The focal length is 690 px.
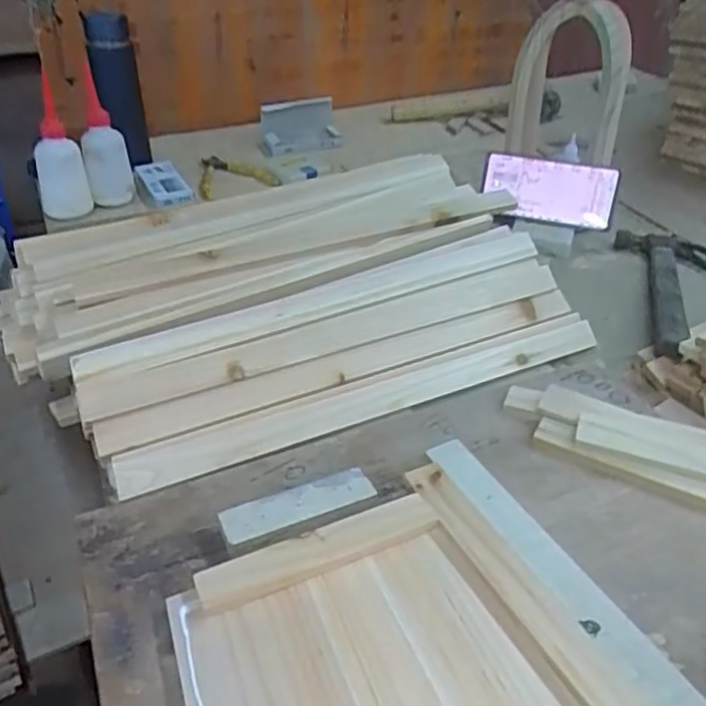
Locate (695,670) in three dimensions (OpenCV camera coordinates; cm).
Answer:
(19.1, 17.7, 38.6)

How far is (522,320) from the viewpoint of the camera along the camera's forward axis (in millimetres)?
658

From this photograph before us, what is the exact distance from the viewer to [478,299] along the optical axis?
2.150 ft

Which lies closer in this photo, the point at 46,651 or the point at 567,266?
the point at 46,651

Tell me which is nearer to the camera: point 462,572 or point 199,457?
point 462,572

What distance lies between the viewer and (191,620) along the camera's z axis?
1.332 ft

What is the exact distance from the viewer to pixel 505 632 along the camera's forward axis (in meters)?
0.40

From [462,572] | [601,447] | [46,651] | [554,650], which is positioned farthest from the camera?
[46,651]

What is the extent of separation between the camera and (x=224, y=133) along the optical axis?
1.19 meters

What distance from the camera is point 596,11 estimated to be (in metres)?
0.78

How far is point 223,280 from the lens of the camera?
0.62 m

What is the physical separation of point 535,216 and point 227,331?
462 millimetres

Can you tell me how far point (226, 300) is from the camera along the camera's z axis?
1.969 ft

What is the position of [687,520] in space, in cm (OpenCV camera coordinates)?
(22.9, 11.5, 47.4)

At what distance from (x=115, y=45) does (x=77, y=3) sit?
173 mm

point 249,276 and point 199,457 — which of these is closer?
point 199,457

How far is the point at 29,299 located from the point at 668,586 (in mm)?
540

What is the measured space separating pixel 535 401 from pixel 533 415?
0.01 meters

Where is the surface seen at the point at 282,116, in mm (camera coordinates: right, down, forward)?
(-119, -399, 1169)

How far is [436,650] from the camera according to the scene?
1.275 feet

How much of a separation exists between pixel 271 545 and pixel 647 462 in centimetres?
27.9

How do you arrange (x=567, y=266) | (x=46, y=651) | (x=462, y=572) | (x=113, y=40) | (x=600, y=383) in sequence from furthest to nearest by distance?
(x=113, y=40)
(x=567, y=266)
(x=46, y=651)
(x=600, y=383)
(x=462, y=572)

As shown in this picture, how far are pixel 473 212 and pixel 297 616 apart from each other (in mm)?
458
